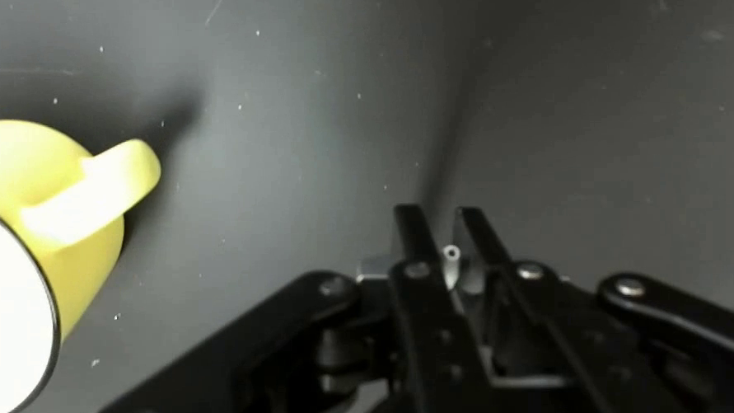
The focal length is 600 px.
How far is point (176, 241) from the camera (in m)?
0.280
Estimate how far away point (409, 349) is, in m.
0.095
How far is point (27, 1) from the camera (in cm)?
24.4
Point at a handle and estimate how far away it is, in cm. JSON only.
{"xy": [64, 221], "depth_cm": 19.2}
